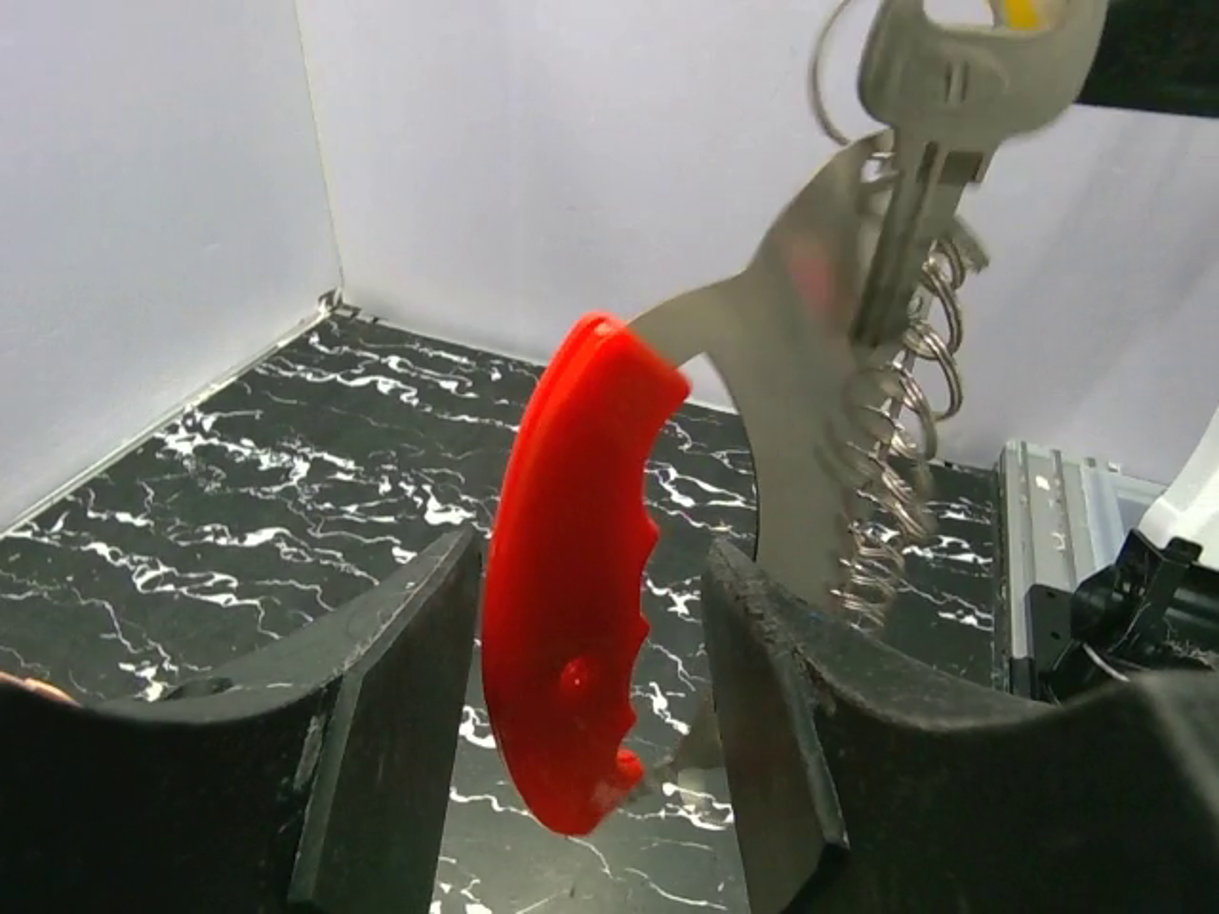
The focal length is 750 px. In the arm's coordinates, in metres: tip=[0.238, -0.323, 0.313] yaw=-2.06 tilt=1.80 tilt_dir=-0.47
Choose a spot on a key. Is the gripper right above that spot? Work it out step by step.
Key: at (959, 90)
Spot straight below the gripper: below the picture
Error right in the picture ~ 0.042 m
Error up in the picture ~ -0.007 m (measured in the arm's xy plane; from this camera angle, the point appears above the landing spot)
Picture right, in the arm's axes = (cos(yaw), sin(yaw)) = (cos(-2.06), sin(-2.06)) = (-0.470, -0.883)
Picture up, in the arm's axes = (-sin(yaw), cos(yaw)) = (0.883, -0.470)
Move = error right * picture right + error up * picture up = 0.042 * (-0.470, -0.883) + (-0.007) * (0.883, -0.470) = (-0.026, -0.034) m
Goal = tip + move = (0.238, -0.323) + (-0.026, -0.034) = (0.212, -0.357) m
Distance to move = sqrt((-0.026)**2 + (-0.034)**2) = 0.043 m
Lined up (within 0.02 m)? 0.043 >= 0.02, so no
